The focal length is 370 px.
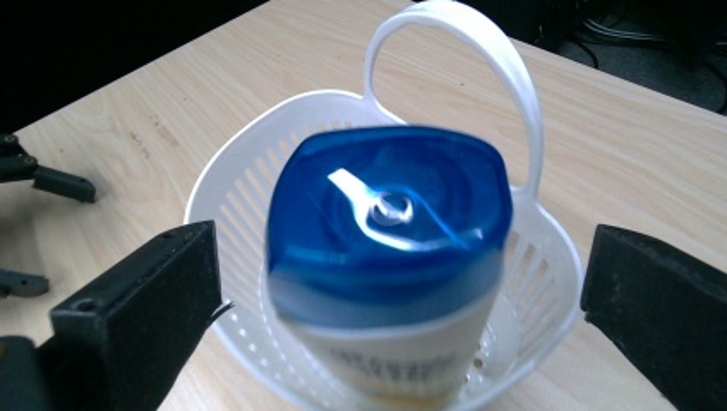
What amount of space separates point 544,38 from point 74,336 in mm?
1583

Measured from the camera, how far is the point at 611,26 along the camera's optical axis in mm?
1382

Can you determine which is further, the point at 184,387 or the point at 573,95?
the point at 573,95

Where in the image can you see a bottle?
(386, 257)

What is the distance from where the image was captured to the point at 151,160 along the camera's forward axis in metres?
0.335

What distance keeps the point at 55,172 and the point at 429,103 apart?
1.015ft

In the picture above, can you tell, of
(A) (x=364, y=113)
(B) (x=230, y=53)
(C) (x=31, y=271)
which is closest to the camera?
(A) (x=364, y=113)

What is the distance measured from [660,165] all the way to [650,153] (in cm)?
1.2

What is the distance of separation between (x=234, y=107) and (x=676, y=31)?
1400 millimetres

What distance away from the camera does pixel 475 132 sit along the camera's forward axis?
0.981 ft

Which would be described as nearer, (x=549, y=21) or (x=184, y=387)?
(x=184, y=387)

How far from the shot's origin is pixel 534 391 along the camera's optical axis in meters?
0.188

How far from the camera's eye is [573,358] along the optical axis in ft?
0.637

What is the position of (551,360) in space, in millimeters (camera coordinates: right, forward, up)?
(100, 195, -82)

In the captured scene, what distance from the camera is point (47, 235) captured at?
301mm

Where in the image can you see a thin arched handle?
(503, 55)

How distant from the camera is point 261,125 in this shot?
0.612 ft

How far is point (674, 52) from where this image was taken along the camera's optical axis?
4.131 ft

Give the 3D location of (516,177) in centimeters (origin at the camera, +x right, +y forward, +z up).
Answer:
(11.2, 26.8, 2.1)
